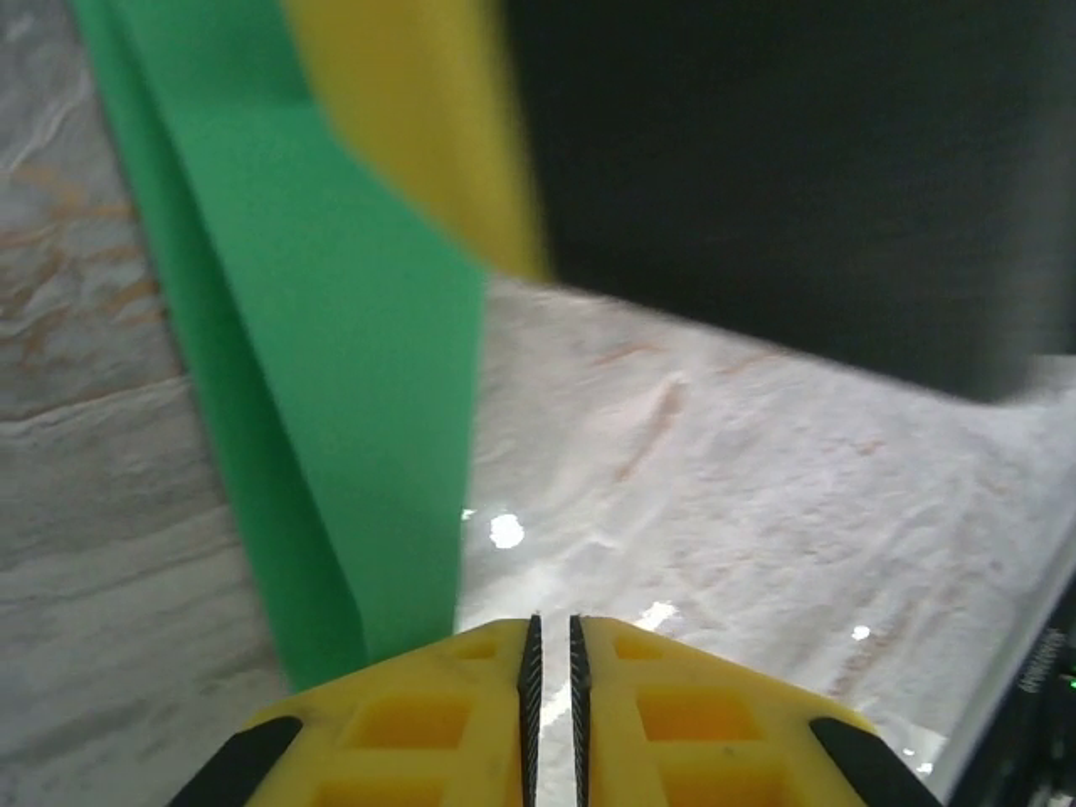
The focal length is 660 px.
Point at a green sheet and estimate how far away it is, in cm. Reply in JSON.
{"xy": [327, 315], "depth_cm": 8.4}
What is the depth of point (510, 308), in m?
0.10
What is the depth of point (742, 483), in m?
0.15
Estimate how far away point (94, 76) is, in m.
0.07
